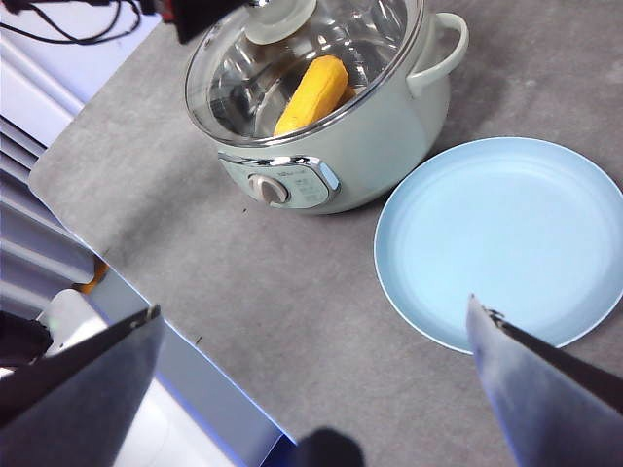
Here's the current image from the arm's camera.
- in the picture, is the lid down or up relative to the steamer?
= up
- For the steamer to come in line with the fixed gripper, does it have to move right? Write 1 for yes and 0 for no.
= 0
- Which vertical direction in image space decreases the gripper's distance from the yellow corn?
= up
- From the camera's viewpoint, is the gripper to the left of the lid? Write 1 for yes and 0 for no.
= 1
